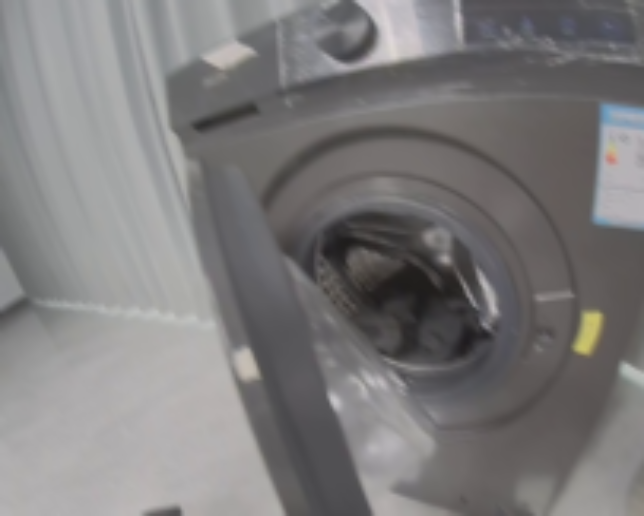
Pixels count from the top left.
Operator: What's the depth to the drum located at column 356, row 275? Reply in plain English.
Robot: The depth is 79.3 cm.
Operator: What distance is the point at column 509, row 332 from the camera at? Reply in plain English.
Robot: Close to 35.1 cm.
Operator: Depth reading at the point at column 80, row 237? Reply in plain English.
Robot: Around 179.4 cm.
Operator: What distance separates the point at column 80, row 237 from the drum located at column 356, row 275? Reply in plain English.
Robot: Straight line: 184.1 cm.
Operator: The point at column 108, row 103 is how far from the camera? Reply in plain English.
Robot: Close to 124.9 cm.
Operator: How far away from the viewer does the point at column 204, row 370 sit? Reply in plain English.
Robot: It's 119.3 cm away.
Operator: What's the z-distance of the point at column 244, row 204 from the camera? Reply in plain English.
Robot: Around 17.8 cm.
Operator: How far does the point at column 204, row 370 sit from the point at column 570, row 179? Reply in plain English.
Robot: The distance is about 125.1 cm.
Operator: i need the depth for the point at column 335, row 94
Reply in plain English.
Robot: Depth: 34.8 cm.
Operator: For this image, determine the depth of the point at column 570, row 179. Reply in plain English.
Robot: That's 26.9 cm.
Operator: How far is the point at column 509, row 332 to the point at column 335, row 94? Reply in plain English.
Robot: That's roughly 32.6 cm.
